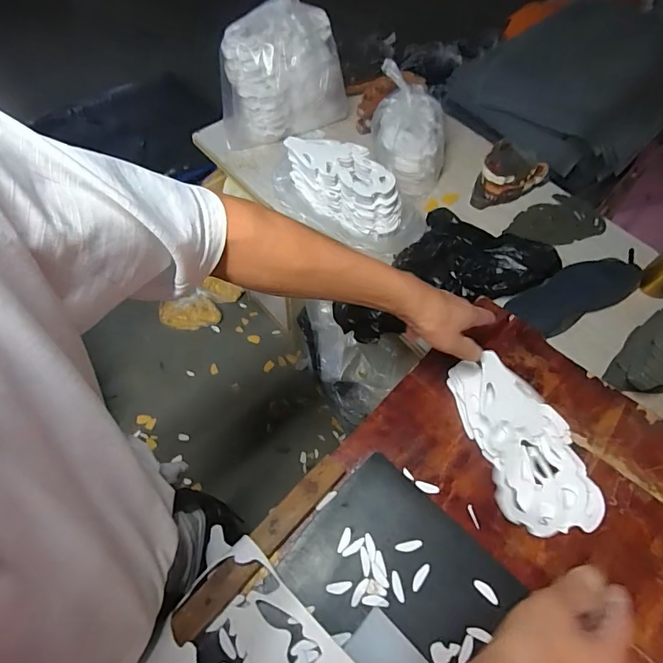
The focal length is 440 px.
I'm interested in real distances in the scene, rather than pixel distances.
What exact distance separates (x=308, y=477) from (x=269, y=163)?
0.845 metres

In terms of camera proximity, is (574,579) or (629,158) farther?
(629,158)

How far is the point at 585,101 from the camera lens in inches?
55.62

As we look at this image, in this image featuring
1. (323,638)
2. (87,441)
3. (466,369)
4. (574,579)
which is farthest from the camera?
(466,369)

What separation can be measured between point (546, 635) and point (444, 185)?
1.031 m

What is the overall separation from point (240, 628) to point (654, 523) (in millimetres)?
518

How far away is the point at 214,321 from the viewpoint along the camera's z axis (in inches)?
66.75

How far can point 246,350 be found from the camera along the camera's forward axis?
5.456ft

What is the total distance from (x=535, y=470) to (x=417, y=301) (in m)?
0.278

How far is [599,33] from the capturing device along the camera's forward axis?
4.876ft

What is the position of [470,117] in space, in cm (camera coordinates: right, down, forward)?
(49.7, -76.7, 158.7)

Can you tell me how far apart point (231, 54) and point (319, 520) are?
3.050 feet

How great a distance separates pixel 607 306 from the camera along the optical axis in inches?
35.05

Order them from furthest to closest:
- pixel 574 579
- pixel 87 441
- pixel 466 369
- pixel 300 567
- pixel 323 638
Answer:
pixel 466 369 > pixel 300 567 > pixel 323 638 > pixel 574 579 > pixel 87 441

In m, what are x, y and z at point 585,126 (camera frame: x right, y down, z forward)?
(0.790, -0.637, 1.378)

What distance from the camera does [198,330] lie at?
1.680 m

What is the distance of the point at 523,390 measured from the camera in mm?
600

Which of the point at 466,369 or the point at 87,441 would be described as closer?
the point at 87,441

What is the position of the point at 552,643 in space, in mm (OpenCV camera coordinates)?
(161, 228, 324)

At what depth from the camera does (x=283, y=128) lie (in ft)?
3.534

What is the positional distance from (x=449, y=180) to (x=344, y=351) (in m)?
0.531

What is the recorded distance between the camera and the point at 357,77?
1.185 m

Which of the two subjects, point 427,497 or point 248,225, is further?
point 427,497
